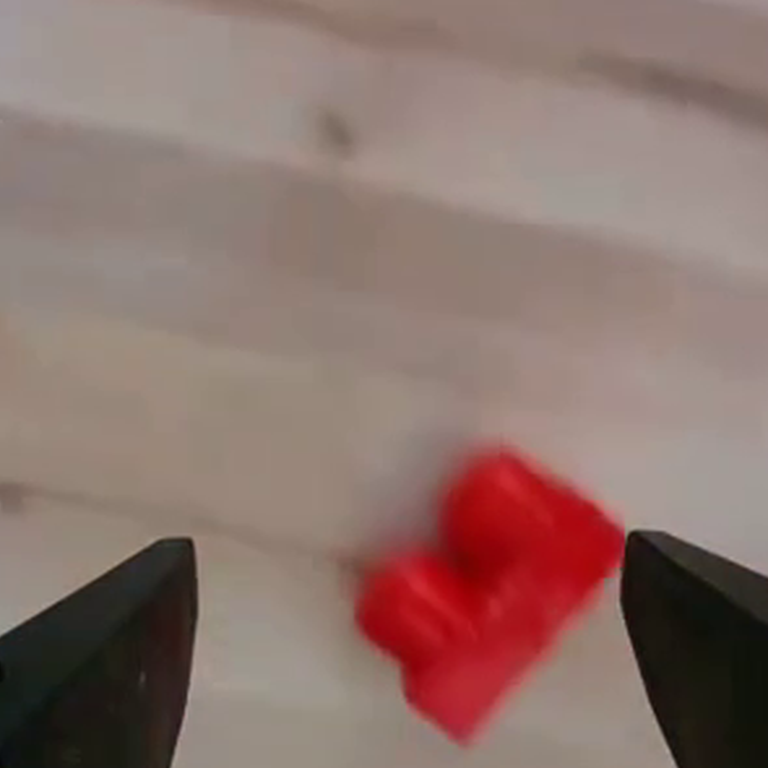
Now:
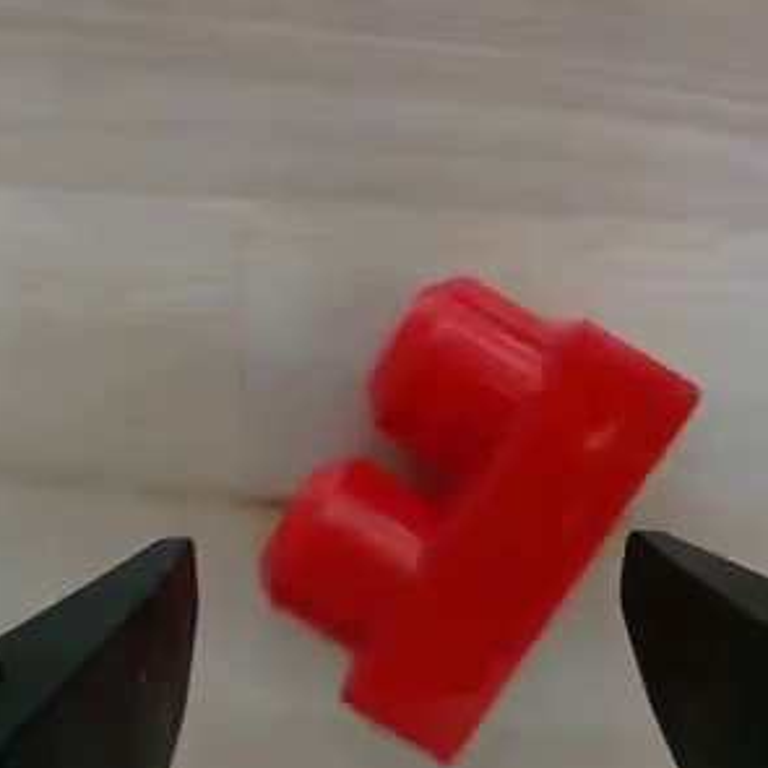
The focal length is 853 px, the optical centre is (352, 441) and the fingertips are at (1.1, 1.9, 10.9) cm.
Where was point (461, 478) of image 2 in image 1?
[494, 573]
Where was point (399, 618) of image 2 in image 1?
[447, 653]
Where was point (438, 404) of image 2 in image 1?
[487, 527]
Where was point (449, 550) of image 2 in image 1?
[483, 615]
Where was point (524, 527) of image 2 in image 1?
[533, 606]
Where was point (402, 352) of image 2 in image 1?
[464, 490]
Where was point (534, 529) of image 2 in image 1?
[539, 608]
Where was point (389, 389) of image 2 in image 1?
[453, 511]
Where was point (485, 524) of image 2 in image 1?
[509, 602]
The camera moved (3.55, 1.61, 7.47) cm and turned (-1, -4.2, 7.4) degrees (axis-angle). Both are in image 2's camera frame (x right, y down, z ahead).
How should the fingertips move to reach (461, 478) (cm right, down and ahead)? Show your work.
In image 1: (494, 573)
Lens distortion: small
With the camera's turn undone = (494, 573) rotated by (1, 4.2, -7.4) degrees = (574, 536)
Shift in x = 574 - 461 = 113 px
Pixels from centre = 574 - 352 = 222 px
Depth = (focal length × move right - pixels from centre × move ahead) / shift = (853 × 3.55 - 222 × 7.47) / 113 = (3028.15 - 1658.34) / 113 = 1369.81 / 113 = 12.1 cm
Right of the camera = (x - centre x) × depth / focal length = (461 - 352) × 12.1 / 853 = 1.5 cm
Down from the camera = (y - centre y) × depth / focal length = (478 - 441) × 12.1 / 853 = 0.5 cm
Offset = (right, down, depth) - fingertips = (1.5, 0.5, 12.1) - (1.1, 1.9, 10.9) = (0.4, -1.4, 1.2) cm
Between the fingers? no
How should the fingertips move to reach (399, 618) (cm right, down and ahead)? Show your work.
In image 1: (447, 653)
Lens distortion: small
With the camera's turn undone = (447, 653) rotated by (1, 4.2, -7.4) degrees = (536, 622)
Shift in x = 536 - 399 = 137 px
Pixels from centre = 536 - 352 = 184 px
Depth = (focal length × move right - pixels from centre × move ahead) / shift = (853 × 3.55 - 184 × 7.47) / 137 = (3028.15 - 1374.48) / 137 = 1653.67 / 137 = 12.1 cm
Right of the camera = (x - centre x) × depth / focal length = (399 - 352) × 12.1 / 853 = 0.7 cm
Down from the camera = (y - centre y) × depth / focal length = (618 - 441) × 12.1 / 853 = 2.5 cm
Offset = (right, down, depth) - fingertips = (0.7, 2.5, 12.1) - (1.1, 1.9, 10.9) = (-0.4, 0.6, 1.2) cm
Between the fingers? maybe
